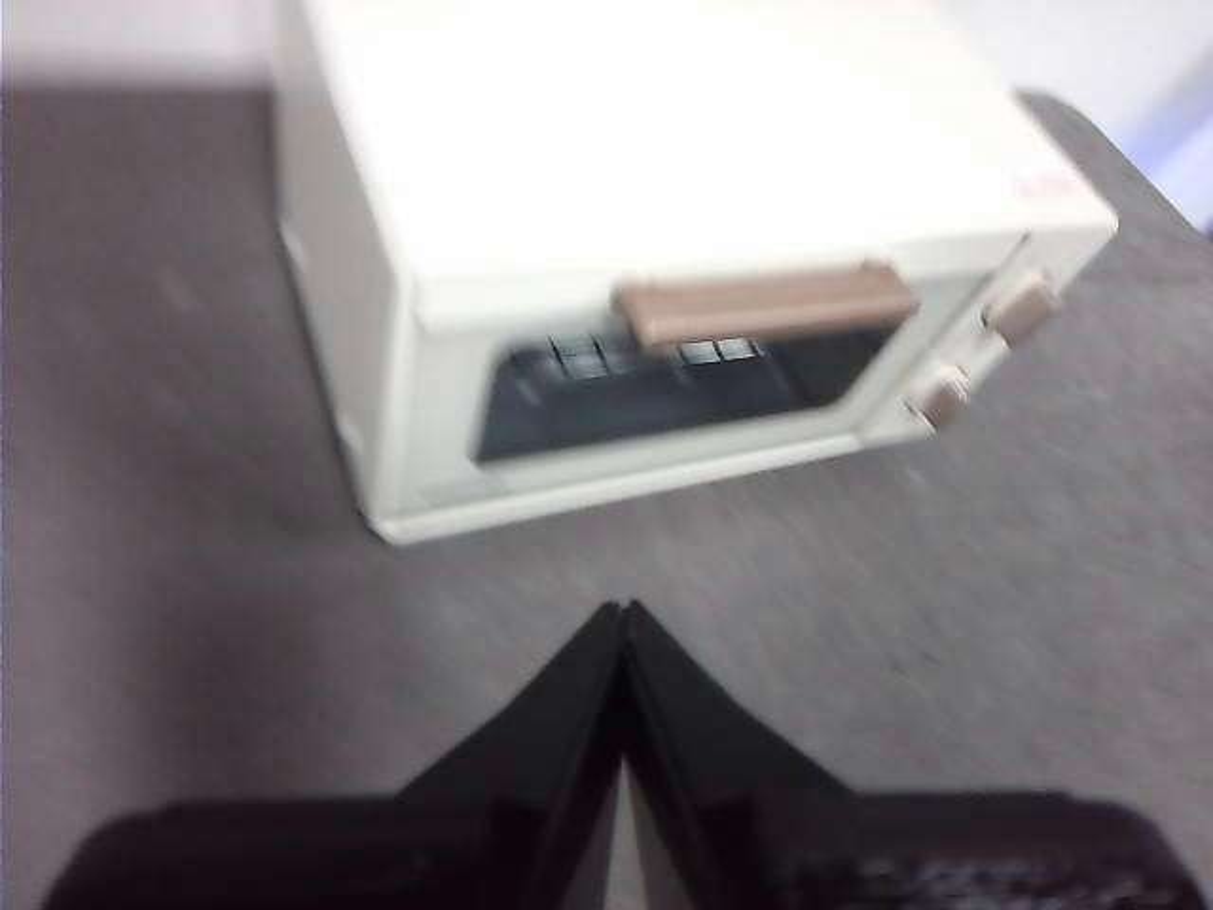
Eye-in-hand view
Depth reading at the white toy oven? 30.6 centimeters.
